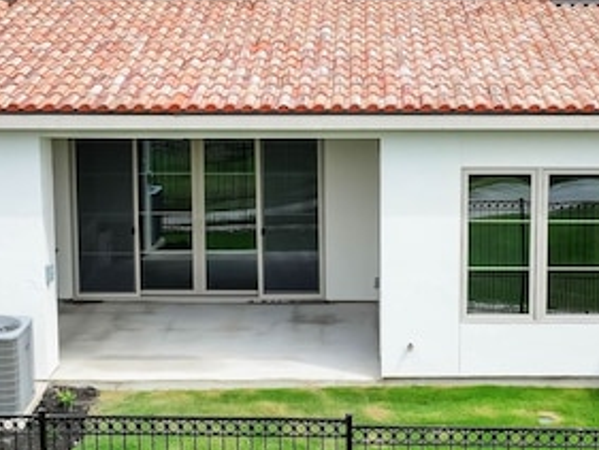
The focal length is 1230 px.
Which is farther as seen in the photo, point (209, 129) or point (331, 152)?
point (331, 152)

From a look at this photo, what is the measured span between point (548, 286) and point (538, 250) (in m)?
0.48

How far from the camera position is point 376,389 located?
14.8 m

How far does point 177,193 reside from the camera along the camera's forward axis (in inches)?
702

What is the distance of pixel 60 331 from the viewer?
16.9 m

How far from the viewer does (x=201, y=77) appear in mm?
15128

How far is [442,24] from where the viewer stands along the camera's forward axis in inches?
656

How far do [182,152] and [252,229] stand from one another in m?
1.51

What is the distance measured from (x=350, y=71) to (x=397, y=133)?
1195 mm

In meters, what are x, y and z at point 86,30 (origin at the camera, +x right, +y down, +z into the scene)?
(-2.88, -2.63, 16.64)

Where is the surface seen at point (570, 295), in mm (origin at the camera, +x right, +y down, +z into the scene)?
(3295, 857, 14837)

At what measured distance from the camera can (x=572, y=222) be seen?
14.7m

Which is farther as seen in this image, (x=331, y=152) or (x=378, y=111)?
(x=331, y=152)

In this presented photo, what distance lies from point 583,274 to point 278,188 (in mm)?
4931

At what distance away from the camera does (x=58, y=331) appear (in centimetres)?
1662

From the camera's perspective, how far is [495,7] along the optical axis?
56.7 feet

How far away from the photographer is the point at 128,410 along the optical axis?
14337 mm

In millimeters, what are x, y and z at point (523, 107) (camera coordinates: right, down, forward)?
(2594, -1356, 14028)

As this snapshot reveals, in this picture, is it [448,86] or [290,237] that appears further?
[290,237]

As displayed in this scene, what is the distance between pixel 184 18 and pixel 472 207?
5.17m

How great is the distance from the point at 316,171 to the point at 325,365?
130 inches
